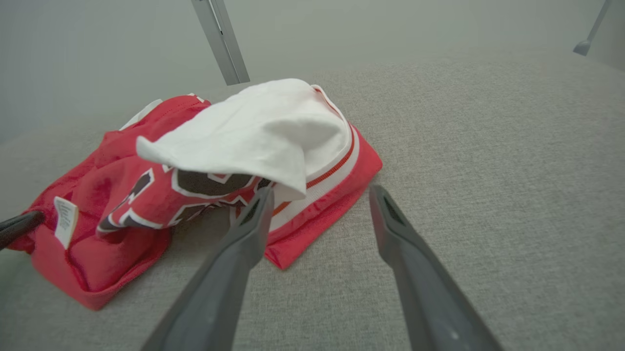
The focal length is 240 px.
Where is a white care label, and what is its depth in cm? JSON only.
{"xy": [66, 207], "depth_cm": 16.5}
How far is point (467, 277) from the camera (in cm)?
13.0
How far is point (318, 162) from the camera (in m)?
0.14
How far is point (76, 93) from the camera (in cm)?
72.5
